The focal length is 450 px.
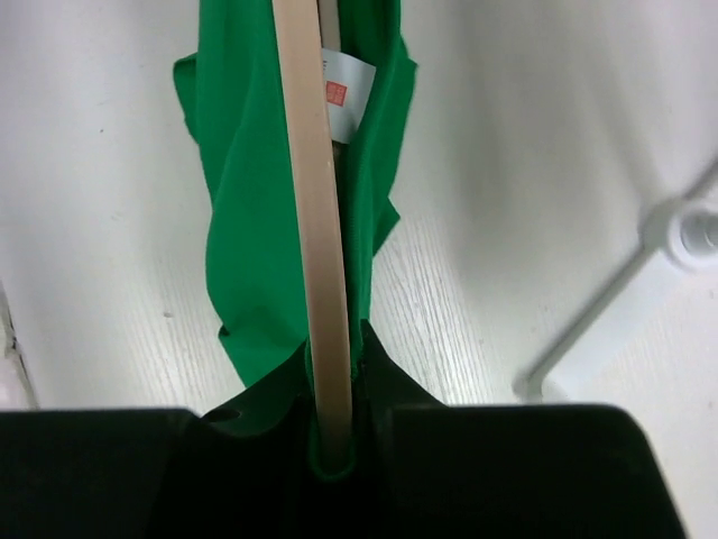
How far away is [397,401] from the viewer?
80 mm

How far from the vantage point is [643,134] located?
363 millimetres

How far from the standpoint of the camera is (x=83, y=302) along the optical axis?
339mm

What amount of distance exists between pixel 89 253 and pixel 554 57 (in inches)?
15.80

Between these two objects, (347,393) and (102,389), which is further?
(102,389)

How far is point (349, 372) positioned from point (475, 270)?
0.937 ft

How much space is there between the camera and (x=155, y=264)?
0.342 m

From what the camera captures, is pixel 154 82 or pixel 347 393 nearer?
pixel 347 393

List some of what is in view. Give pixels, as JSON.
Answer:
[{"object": "hanger", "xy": [312, 225]}, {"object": "t-shirt", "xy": [241, 225]}]

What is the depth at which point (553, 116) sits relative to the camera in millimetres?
358

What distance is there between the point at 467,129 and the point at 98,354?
1.113 feet

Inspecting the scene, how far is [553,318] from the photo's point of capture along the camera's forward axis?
1.183 ft

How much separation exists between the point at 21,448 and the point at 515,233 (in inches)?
14.22

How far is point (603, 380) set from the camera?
0.364 meters

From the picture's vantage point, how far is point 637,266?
0.351 m

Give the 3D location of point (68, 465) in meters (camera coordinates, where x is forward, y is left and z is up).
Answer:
(0.031, 0.021, -0.014)

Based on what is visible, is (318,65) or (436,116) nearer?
(318,65)

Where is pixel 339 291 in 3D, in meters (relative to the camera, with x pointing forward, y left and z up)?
(0.085, 0.004, -0.004)
